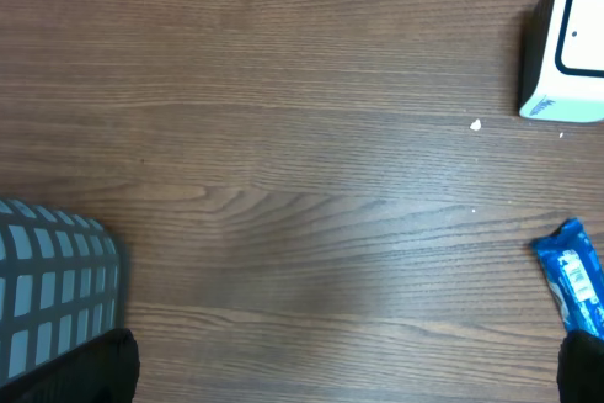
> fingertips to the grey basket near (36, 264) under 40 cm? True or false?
true
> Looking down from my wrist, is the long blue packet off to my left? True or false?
false
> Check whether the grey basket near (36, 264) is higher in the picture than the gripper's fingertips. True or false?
true
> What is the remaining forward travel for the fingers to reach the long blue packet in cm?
about 23.9 cm
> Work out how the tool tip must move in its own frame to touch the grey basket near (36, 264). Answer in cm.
19.8 cm to the left; 7.1 cm down; 14.3 cm forward
